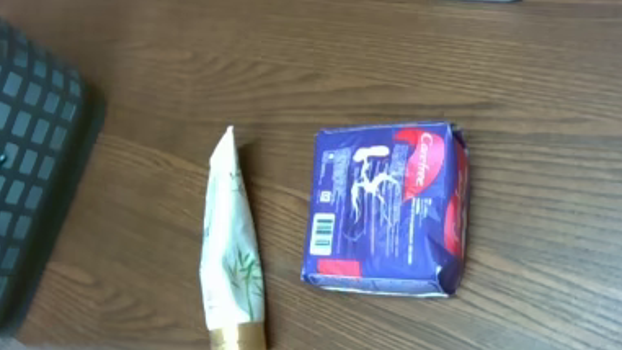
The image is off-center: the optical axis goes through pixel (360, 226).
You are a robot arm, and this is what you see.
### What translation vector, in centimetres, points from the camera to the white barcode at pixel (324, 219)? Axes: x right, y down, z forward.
(-2.9, -0.5, 42.4)

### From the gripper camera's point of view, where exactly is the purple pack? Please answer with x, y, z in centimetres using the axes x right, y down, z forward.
(2.1, -3.7, 40.0)

